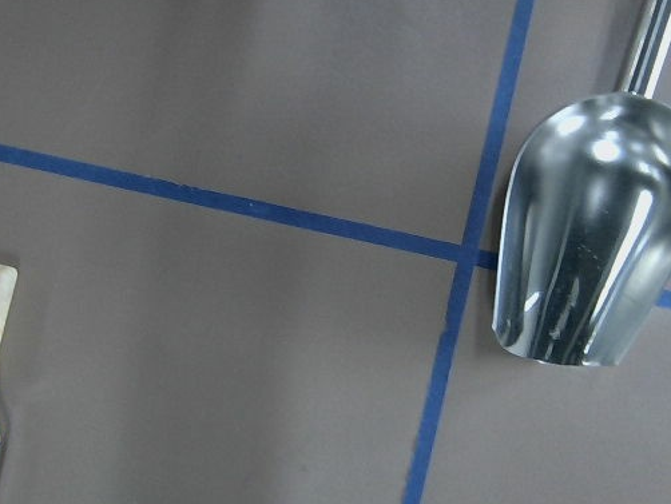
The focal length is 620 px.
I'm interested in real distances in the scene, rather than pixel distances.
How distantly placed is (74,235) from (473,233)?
22.7 centimetres

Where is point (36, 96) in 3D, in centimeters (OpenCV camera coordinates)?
(-17.3, -9.0, 34.7)

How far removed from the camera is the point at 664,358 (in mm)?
353

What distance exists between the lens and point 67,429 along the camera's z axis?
13.79 inches

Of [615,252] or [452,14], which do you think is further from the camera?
[452,14]

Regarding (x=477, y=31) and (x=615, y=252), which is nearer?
(x=615, y=252)

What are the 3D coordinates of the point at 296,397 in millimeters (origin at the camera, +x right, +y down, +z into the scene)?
(-22, 82, 352)

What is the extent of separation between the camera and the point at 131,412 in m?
0.35

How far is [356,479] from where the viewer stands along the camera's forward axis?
1.157 feet

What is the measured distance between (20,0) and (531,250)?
32.1 cm

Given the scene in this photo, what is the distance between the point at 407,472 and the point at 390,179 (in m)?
0.16

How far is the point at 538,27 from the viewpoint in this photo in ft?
1.15

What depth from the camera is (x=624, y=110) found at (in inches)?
12.09

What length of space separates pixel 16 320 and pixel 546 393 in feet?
0.99

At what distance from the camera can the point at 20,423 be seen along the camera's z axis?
350mm

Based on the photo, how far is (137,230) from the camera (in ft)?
1.15

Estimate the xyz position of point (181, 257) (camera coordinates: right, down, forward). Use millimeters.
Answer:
(-88, 3, 350)

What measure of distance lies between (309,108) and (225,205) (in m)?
0.07

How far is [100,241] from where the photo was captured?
13.74 inches

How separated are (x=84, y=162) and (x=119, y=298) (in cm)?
8.1
